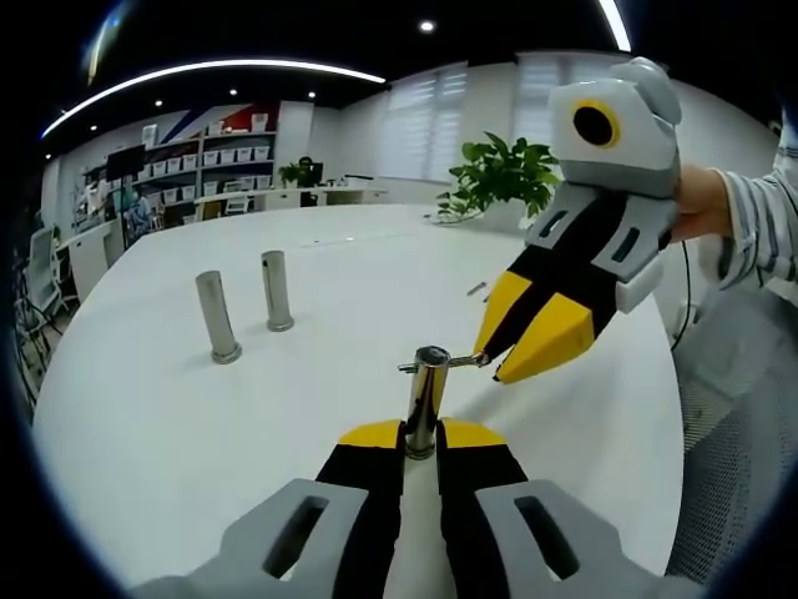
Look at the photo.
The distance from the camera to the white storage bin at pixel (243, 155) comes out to 331.1 cm.
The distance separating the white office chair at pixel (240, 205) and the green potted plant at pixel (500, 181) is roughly 425.6 cm.
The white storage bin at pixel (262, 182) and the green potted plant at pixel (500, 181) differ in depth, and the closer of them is the green potted plant.
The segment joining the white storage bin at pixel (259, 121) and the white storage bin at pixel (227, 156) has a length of 85.5 cm.
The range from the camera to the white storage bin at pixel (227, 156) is 310.4 cm.
